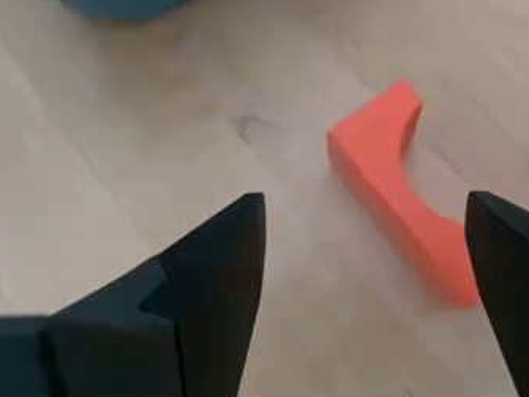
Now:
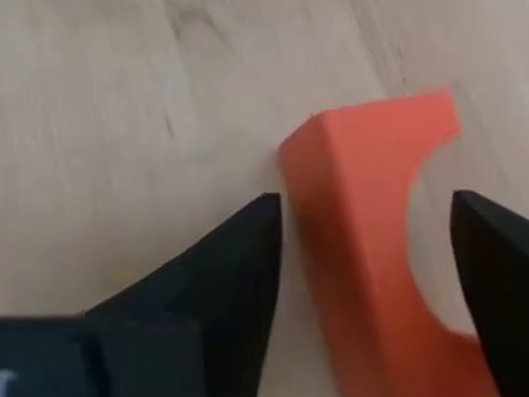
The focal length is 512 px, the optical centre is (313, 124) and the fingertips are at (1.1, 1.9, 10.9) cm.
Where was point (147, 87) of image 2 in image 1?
[239, 176]
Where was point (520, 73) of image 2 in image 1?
[491, 48]
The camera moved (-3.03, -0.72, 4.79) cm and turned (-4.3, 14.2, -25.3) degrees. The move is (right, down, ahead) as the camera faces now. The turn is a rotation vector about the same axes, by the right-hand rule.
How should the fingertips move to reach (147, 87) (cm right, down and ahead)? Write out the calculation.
Same point in image 1: (239, 176)
Lens distortion: small
Corrected for the turn = (239, 176) rotated by (4.3, -14.2, 25.3) degrees = (98, 73)
Disparity in x = 98 - 147 = -49 px
Pixels from centre = 98 - 313 = -215 px
Depth = (focal length × move right - pixels from centre × move ahead) / disparity = (512 × (-3.03) - (-215) × 4.79) / (-49) = (-1551.36 - (-1029.85)) / (-49) = -521.51 / (-49) = 10.6 cm
Right of the camera = (x - centre x) × depth / focal length = (147 - 313) × 10.6 / 512 = -3.4 cm
Down from the camera = (y - centre y) × depth / focal length = (87 - 124) × 10.6 / 512 = -0.8 cm
From the fingertips = (right, down, depth) - fingertips = (-3.4, -0.8, 10.6) - (1.1, 1.9, 10.9) = (-4.5, -2.7, -0.3) cm
Between the fingers? no
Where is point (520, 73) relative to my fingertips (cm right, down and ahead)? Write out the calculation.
Same point in image 1: (491, 48)
Lens distortion: small
Corrected for the turn = (491, 48) rotated by (4.3, -14.2, 25.3) degrees = (385, 68)
Disparity in x = 385 - 520 = -135 px
Pixels from centre = 385 - 313 = 72 px
Depth = (focal length × move right - pixels from centre × move ahead) / disparity = (512 × (-3.03) - 72 × 4.79) / (-135) = (-1551.36 - 344.88) / (-135) = -1896.24 / (-135) = 14.0 cm
Right of the camera = (x - centre x) × depth / focal length = (520 - 313) × 14.0 / 512 = 5.7 cm
Down from the camera = (y - centre y) × depth / focal length = (73 - 124) × 14.0 / 512 = -1.4 cm
From the fingertips = (right, down, depth) - fingertips = (5.7, -1.4, 14.0) - (1.1, 1.9, 10.9) = (4.6, -3.3, 3.1) cm
Between the fingers? no
